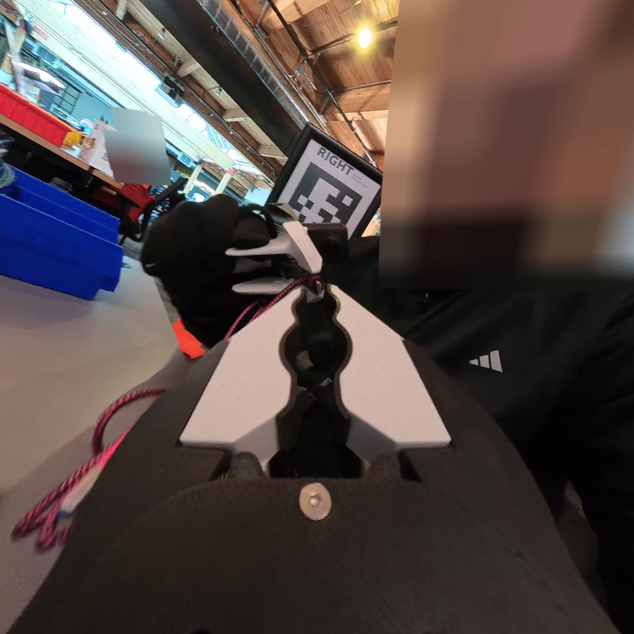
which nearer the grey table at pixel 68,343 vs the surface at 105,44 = grey table at pixel 68,343
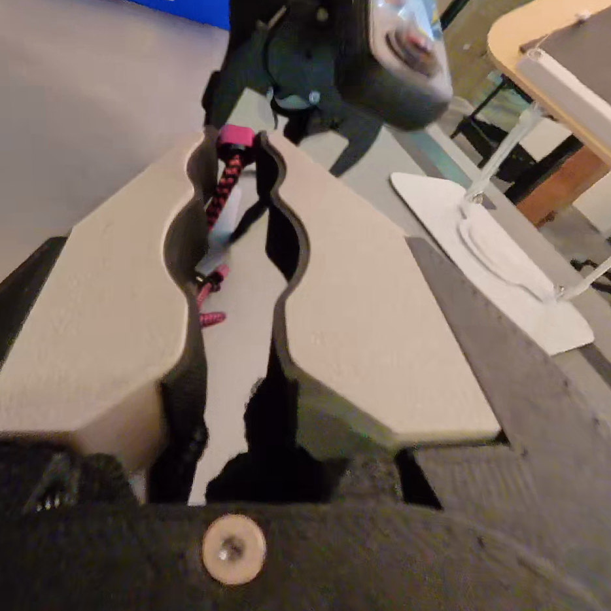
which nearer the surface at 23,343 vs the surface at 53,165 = surface at 23,343
